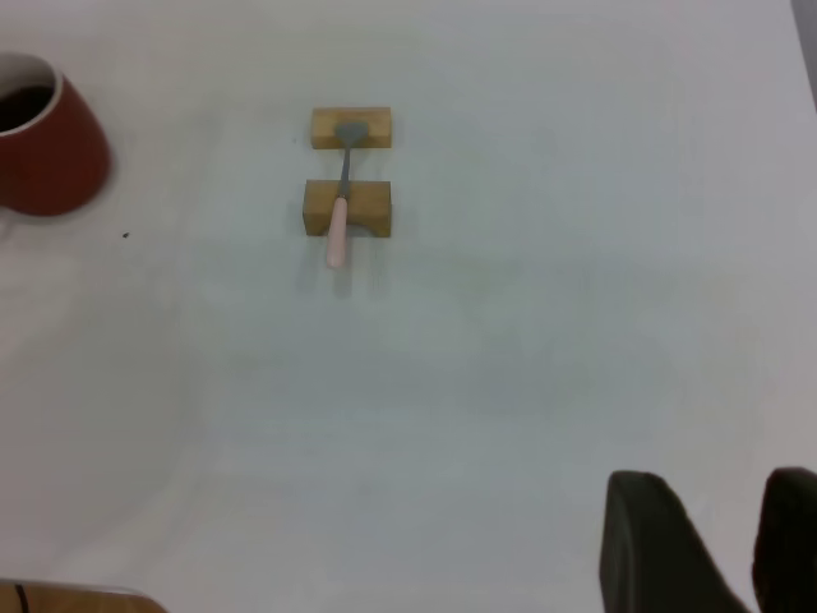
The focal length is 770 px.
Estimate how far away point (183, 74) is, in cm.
64.1
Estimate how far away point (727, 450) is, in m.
0.487
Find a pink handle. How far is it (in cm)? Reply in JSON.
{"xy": [336, 249], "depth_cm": 50.9}
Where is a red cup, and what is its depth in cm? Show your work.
Pixel: (55, 153)
Edge pixels: (55, 69), (55, 213)
Size in pixels = 213 − 69 = 144 px
Real size ≈ 9.9 cm
Distance from the camera = focal length × real size / size in pixels = 770 × 9.9 / 144 = 52.9 cm
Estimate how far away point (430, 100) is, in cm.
62.9
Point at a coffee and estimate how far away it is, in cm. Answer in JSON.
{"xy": [29, 101], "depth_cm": 55.6}
